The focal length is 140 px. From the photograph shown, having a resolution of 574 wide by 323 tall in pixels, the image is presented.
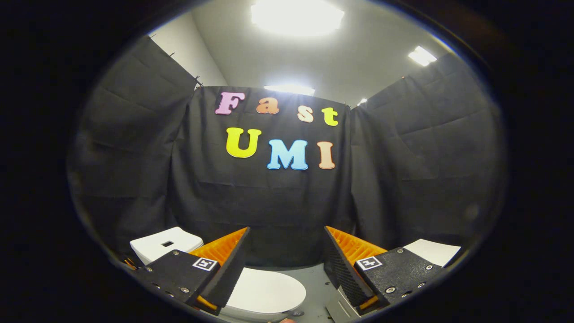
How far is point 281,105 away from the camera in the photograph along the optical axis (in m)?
1.302

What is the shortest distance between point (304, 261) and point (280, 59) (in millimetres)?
3015

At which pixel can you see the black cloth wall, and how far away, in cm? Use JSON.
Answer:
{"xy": [278, 202], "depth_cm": 113.0}

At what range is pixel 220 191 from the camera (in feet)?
3.446

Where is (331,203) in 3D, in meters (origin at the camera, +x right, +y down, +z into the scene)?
(0.342, 0.395, 1.160)

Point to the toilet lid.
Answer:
[267,291]

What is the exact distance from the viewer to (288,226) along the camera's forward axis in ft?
3.636

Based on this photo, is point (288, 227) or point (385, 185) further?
point (288, 227)

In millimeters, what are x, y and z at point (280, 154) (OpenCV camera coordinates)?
(-92, -81, 1199)

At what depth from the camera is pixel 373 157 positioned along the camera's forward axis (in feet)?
3.316

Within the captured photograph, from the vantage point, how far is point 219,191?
1.049 meters

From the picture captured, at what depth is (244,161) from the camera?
1.142 metres

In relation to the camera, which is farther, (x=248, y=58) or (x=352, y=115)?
(x=248, y=58)

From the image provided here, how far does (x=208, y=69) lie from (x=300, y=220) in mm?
2564

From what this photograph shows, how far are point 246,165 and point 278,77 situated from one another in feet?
6.689

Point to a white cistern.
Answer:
(166,244)

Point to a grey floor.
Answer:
(316, 280)

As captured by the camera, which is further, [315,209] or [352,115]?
[352,115]

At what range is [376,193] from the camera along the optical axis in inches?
35.60

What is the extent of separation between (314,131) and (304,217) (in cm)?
87.1

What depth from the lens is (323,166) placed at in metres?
1.218
